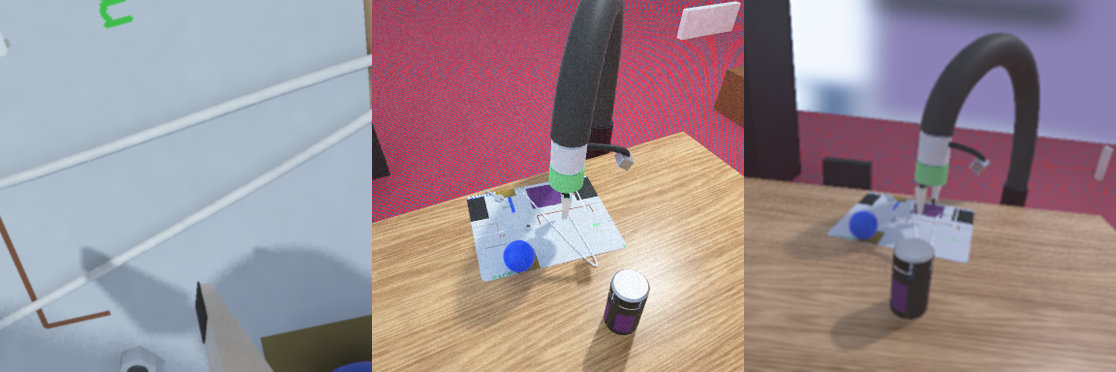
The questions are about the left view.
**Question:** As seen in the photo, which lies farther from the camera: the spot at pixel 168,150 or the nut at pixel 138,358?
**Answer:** nut at pixel 138,358

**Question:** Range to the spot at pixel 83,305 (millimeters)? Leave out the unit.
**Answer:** 239

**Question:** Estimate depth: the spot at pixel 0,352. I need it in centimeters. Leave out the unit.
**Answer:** 24.8

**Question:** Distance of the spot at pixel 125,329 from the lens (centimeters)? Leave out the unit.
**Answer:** 24.8

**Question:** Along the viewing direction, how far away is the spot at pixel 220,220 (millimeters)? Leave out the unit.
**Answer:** 225

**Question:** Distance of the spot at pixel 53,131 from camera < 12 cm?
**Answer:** no

